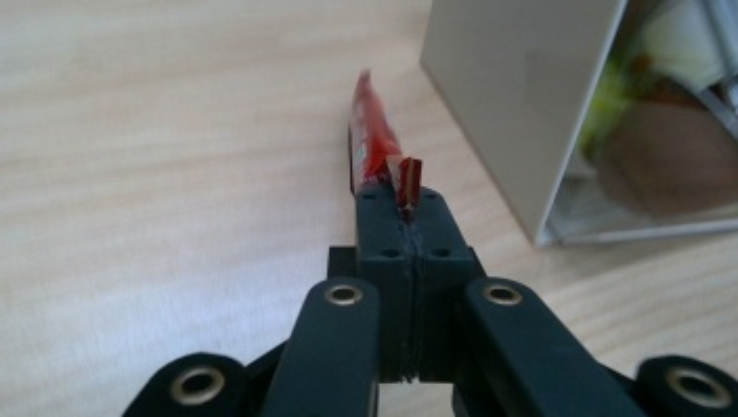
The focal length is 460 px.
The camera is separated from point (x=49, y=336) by 6in.
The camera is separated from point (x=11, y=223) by 7in.
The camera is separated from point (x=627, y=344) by 7in.
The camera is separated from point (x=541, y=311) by 3in.
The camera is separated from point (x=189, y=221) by 7in.
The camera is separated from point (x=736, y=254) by 8in.
